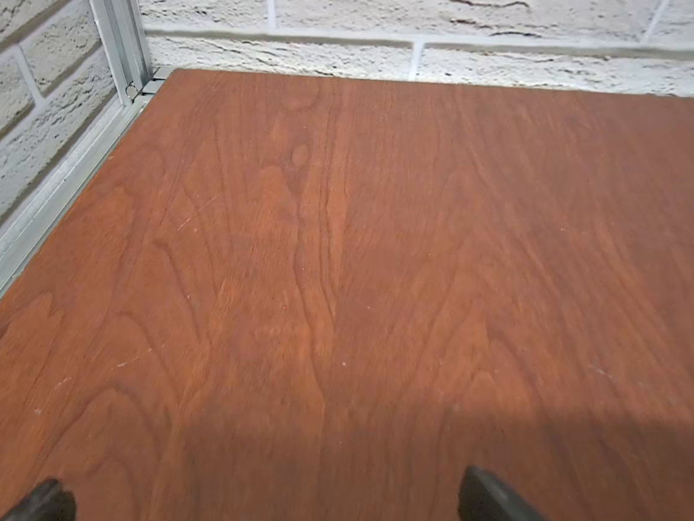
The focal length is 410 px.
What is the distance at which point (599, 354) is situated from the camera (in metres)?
0.217

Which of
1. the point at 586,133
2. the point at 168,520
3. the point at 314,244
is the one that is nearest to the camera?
the point at 168,520

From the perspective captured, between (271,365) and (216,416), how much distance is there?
33 millimetres

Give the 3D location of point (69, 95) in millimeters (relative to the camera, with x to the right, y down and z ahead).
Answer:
(-239, -133, 309)

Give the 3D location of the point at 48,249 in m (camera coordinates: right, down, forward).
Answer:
(-0.193, -0.006, 0.232)

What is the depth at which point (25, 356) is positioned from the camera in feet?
0.605

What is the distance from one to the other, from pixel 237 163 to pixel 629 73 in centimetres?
35.2

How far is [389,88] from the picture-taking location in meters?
0.367

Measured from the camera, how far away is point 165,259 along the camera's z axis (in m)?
0.230

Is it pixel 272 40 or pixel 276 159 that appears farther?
pixel 272 40

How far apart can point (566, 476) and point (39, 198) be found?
0.365 metres

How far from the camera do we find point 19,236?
10.25 inches

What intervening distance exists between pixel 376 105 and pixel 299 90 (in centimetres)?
7.0

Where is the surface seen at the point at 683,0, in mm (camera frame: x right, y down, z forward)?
(256, -191, 369)

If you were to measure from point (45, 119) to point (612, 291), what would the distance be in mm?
399

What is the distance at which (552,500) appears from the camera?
173 millimetres

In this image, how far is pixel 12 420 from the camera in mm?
164

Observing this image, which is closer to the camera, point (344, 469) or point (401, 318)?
point (344, 469)

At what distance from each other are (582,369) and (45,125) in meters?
0.384

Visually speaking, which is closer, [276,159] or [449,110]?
[276,159]

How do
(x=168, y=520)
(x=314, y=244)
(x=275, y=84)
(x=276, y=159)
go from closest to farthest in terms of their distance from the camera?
(x=168, y=520), (x=314, y=244), (x=276, y=159), (x=275, y=84)

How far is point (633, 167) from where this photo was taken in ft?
1.041

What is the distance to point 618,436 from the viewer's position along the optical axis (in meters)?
0.193
